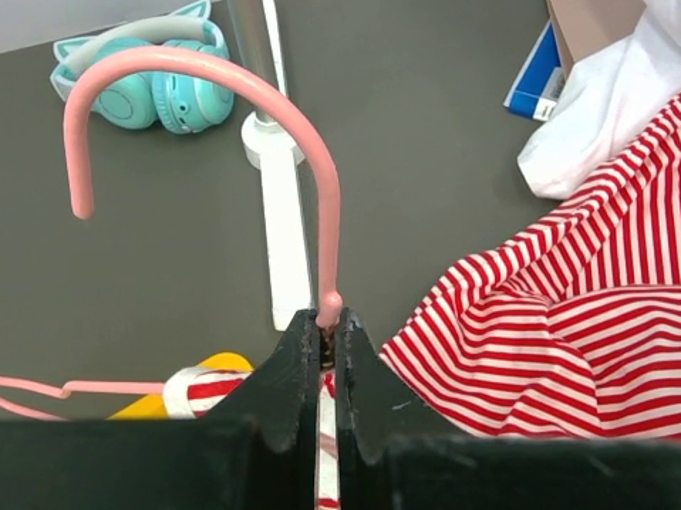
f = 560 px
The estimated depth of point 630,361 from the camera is 12.5 inches.
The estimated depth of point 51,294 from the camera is 18.2 inches.
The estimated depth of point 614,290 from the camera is 13.5 inches.
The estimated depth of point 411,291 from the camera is 16.6 inches.
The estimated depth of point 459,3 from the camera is 22.2 inches.
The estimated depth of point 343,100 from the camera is 20.6 inches.
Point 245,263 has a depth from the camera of 17.8 inches.
